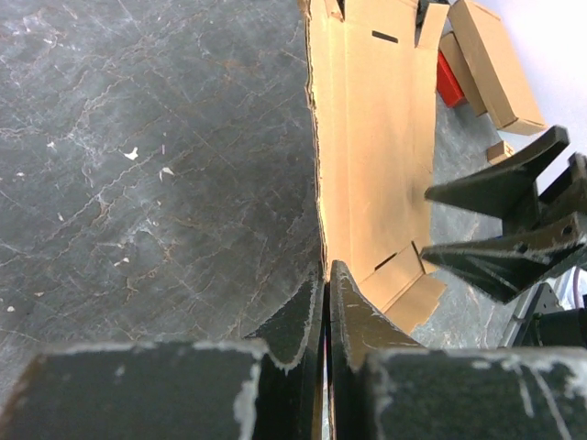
Would you say pixel (278,268) is behind pixel (579,313), depth-wise, from the camera's view? Return a boolean.
False
Is pixel (171,301) nearer to the point the photo was taken from than pixel (204,108)? Return a boolean.
True
How far apart are pixel (84,146) and pixel (171,301) in real space, point to point? Round it.
0.11 m
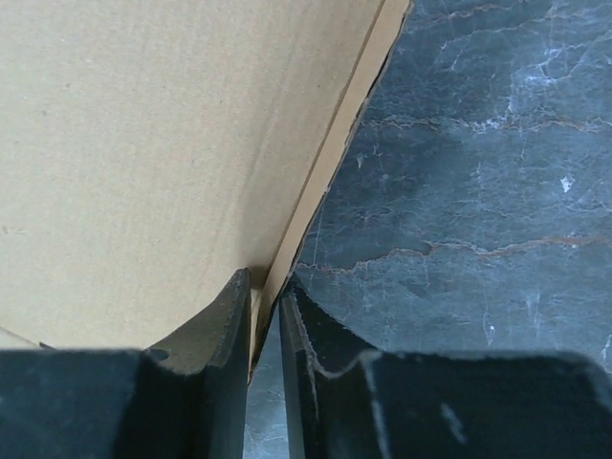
How far apart are pixel (414,30) and pixel (560,128) in real space, point to point? Round it.
0.06 m
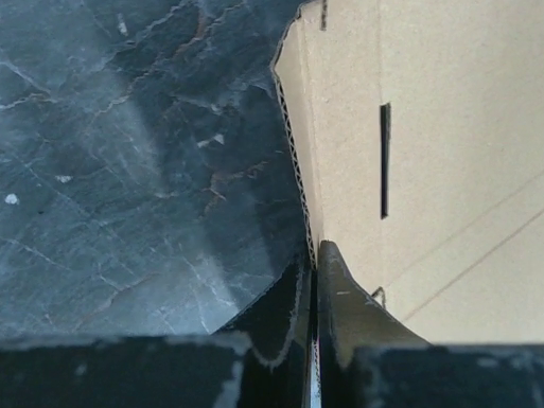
How far apart are pixel (192,214) and pixel (92,164) in real space, point to point? Round it.
0.03 m
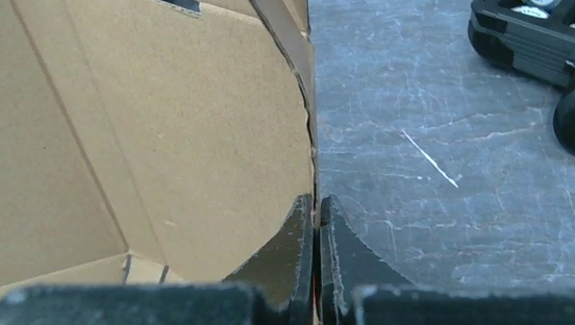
How far apart are pixel (182,64) and pixel (486,181) in real space, point to point? Round it.
0.24 m
